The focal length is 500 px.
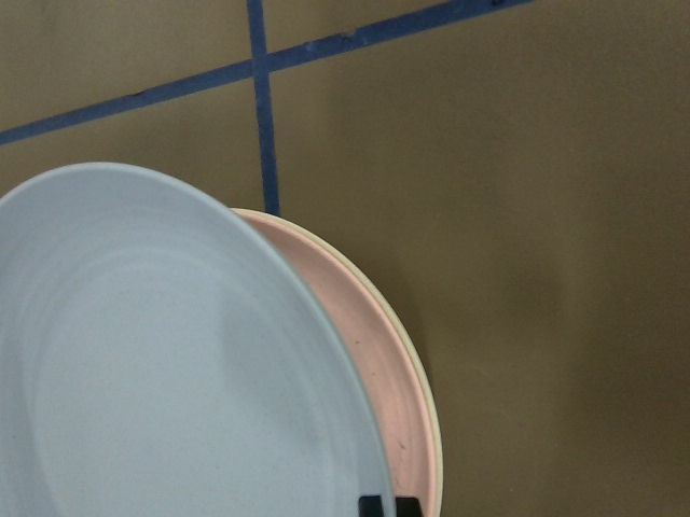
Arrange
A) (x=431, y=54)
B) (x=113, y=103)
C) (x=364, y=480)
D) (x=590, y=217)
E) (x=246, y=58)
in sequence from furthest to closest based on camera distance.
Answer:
(x=113, y=103) > (x=246, y=58) > (x=431, y=54) > (x=590, y=217) > (x=364, y=480)

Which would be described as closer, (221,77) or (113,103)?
(221,77)

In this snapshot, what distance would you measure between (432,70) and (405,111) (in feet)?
0.070

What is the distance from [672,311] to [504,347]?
66mm

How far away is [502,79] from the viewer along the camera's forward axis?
0.215 metres

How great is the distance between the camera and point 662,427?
197 mm

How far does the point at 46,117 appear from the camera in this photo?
35.0 centimetres

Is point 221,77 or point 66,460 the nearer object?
point 66,460

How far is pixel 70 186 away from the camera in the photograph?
184 millimetres

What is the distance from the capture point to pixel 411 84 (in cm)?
23.3

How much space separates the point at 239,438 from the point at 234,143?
0.536 feet

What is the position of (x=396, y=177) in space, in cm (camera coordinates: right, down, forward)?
(2.4, -3.8, 23.9)

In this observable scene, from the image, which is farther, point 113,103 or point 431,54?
point 113,103

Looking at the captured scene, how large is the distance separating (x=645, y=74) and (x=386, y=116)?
0.352 feet

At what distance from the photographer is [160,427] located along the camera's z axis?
19.4 cm

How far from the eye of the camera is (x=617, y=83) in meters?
0.197

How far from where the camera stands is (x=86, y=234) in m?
0.192

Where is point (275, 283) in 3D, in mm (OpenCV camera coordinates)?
(-27, 10, 187)

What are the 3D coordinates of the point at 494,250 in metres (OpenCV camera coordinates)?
(0.066, -0.003, 0.221)

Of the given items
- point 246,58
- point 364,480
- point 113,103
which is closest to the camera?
point 364,480

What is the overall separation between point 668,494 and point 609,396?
4.3cm

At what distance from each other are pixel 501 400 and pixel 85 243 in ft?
0.611

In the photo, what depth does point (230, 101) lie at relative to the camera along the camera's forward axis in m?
0.279
